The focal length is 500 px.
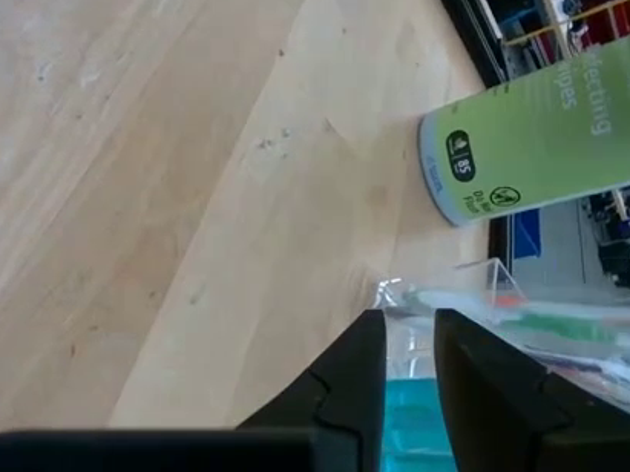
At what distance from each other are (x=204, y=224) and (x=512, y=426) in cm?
17.4

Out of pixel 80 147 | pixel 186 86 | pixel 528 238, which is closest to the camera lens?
pixel 80 147

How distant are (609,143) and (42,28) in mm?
318

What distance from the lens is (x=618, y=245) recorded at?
17.396ft

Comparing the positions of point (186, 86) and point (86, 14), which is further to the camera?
point (186, 86)

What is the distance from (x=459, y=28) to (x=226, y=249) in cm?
46.1

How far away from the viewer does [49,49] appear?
0.180 metres

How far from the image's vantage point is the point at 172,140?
21.3cm

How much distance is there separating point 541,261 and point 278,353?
3.823 m

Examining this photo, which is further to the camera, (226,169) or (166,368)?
(226,169)

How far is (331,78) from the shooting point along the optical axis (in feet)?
1.057

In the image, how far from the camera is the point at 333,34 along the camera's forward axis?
33.6cm

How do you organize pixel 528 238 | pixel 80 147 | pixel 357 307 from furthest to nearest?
pixel 528 238 → pixel 357 307 → pixel 80 147

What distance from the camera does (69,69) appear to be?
0.184 metres

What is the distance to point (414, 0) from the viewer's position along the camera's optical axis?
1.545 feet

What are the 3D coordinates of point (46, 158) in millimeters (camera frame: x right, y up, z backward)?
(-88, 25, -171)

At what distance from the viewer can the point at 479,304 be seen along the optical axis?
0.273 meters

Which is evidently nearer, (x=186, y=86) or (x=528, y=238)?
(x=186, y=86)

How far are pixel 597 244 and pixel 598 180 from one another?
5897 mm

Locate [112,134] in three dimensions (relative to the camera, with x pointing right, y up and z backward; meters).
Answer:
(-0.075, 0.038, -0.192)

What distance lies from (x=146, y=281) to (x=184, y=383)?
0.042 meters

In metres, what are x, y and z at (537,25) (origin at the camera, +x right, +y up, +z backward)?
(0.911, 0.864, -1.955)

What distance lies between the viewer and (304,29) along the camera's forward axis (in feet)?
1.011
